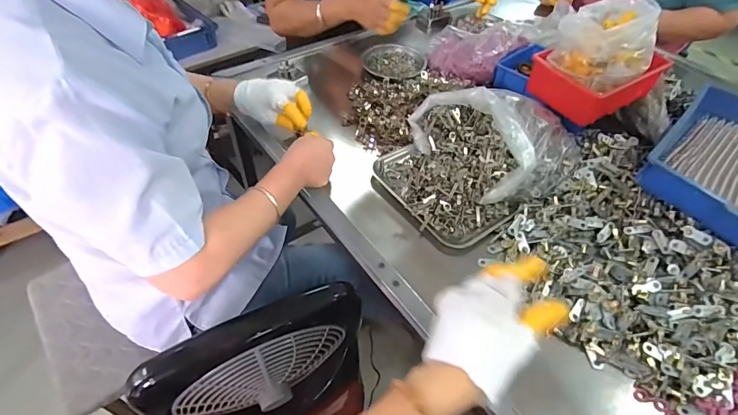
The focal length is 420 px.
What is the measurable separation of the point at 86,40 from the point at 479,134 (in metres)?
0.54

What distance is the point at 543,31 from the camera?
795 millimetres

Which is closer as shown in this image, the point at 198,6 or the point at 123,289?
the point at 123,289

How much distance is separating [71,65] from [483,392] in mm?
422

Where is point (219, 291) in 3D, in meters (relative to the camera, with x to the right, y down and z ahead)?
(-0.234, 0.132, 0.654)

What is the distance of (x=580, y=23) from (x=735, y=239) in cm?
35.6

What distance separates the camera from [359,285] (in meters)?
0.77

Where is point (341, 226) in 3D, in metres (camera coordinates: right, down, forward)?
(-0.039, 0.028, 0.590)

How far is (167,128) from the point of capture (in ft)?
1.43

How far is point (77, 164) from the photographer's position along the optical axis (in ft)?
1.17

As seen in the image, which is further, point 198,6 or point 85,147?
point 198,6

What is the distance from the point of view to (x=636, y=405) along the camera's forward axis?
1.423 ft

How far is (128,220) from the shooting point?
1.267 ft

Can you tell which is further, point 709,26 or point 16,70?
point 709,26

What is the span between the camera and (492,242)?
1.857 ft

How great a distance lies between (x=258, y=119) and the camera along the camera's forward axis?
0.67 meters

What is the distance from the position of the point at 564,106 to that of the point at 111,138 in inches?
24.50

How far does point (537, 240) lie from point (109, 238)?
491 mm

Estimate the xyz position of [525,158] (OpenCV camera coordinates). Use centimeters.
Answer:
(21.4, -6.7, 56.8)

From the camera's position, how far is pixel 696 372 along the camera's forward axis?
433 millimetres

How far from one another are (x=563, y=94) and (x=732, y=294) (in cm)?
34.9

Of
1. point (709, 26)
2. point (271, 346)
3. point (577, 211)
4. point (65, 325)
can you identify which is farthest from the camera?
point (709, 26)

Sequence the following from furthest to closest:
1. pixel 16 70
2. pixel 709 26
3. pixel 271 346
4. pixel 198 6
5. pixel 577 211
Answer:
1. pixel 198 6
2. pixel 709 26
3. pixel 577 211
4. pixel 271 346
5. pixel 16 70
